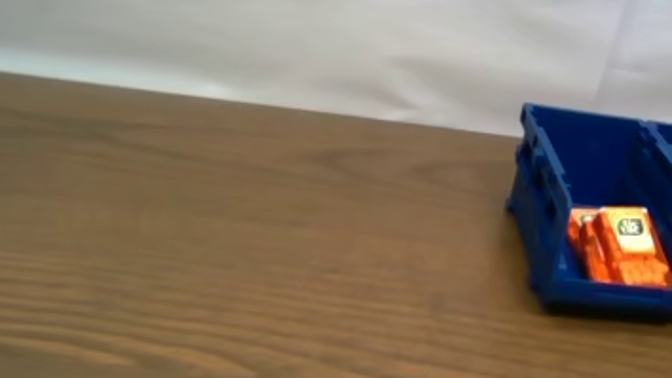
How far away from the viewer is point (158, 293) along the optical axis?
374 mm

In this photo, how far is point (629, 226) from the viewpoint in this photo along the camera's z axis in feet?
1.252

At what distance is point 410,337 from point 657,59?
0.392 m

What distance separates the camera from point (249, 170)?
0.512 m

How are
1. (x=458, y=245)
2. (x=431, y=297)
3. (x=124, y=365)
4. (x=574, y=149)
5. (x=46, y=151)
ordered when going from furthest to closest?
(x=46, y=151) > (x=574, y=149) > (x=458, y=245) > (x=431, y=297) > (x=124, y=365)

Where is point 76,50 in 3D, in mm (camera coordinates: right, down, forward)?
(-245, -131, 631)

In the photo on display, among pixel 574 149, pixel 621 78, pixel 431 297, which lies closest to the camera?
pixel 431 297

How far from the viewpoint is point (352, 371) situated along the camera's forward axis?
1.070ft

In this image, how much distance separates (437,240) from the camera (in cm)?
44.3

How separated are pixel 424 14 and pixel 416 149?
0.401 ft

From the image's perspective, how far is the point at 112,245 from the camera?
1.348 ft

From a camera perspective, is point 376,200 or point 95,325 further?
point 376,200

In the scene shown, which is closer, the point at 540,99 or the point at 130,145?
the point at 130,145

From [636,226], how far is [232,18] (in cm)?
40.2

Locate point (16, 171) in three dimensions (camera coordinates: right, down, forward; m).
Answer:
(-0.233, -0.011, 0.484)

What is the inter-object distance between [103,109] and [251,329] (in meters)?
0.325

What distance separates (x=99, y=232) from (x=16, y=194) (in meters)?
0.078

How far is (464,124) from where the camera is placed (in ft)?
2.012

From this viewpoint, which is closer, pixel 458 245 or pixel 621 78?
pixel 458 245

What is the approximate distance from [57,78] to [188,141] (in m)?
0.185

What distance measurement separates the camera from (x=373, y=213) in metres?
0.469

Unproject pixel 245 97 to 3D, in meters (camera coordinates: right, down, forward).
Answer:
(-0.086, -0.089, 0.631)

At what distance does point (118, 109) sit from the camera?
0.593 metres
